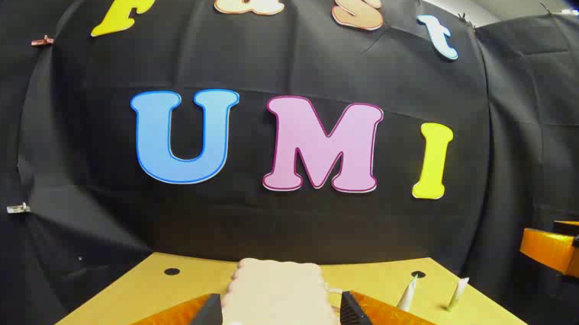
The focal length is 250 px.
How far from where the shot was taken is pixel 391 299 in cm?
57.8

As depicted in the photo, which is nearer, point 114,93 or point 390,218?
point 114,93

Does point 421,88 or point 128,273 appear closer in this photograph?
point 128,273

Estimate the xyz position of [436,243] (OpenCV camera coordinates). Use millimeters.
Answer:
(626, 372, 840)

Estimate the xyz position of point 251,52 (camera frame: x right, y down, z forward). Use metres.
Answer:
(-0.111, -0.381, 0.668)

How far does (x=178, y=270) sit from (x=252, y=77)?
0.744 metres

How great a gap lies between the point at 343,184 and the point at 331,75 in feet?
1.278

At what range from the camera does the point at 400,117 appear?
749mm

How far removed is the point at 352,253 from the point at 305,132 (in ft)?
1.709

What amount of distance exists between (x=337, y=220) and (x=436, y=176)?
0.423 metres

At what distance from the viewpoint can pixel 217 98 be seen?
0.658m

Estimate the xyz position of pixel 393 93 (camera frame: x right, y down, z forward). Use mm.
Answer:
(345, -266, 738)

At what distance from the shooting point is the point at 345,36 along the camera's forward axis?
2.317 feet

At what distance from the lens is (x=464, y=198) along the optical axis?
82.1 cm

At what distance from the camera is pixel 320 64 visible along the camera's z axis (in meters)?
0.703

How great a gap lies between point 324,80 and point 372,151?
0.966 feet

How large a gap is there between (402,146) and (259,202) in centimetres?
51.5

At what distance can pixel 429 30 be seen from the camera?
751 millimetres

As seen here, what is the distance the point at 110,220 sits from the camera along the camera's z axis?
0.703 metres

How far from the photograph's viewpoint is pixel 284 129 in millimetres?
708

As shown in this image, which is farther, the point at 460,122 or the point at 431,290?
the point at 460,122
